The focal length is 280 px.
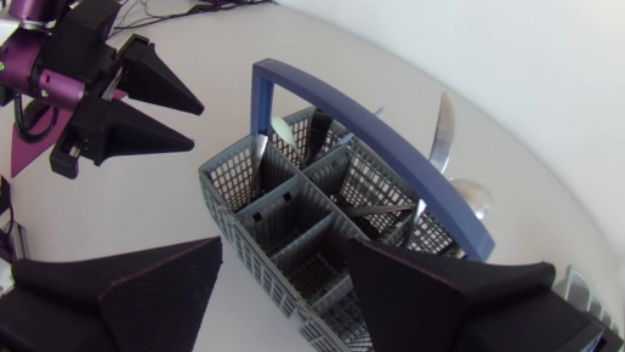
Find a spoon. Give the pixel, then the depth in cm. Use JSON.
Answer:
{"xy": [471, 196], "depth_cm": 21.8}

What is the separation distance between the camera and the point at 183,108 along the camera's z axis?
0.230 meters

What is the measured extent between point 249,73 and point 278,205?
37.5cm

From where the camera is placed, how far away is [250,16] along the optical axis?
720mm

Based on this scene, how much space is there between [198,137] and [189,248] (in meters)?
0.377

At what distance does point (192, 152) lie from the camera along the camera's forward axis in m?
0.398

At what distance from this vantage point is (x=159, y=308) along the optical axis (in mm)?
58

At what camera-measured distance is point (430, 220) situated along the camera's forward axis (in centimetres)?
24.3

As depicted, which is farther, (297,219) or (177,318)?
(297,219)

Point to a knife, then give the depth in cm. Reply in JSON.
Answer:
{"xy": [443, 131], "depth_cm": 21.2}

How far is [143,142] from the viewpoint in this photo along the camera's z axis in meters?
0.179

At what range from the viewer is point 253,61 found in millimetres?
562

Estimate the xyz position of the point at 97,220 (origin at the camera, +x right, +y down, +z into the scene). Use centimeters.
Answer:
(-30.9, 6.7, 30.8)

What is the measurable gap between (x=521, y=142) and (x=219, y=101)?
672mm

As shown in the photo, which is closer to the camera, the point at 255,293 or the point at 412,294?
the point at 412,294

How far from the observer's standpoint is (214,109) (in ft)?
1.500

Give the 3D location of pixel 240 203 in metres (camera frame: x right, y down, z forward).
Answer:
(-0.082, 0.032, 0.309)

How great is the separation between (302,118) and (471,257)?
22.4 cm

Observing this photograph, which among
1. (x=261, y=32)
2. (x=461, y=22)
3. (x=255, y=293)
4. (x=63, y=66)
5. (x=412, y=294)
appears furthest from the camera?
(x=261, y=32)
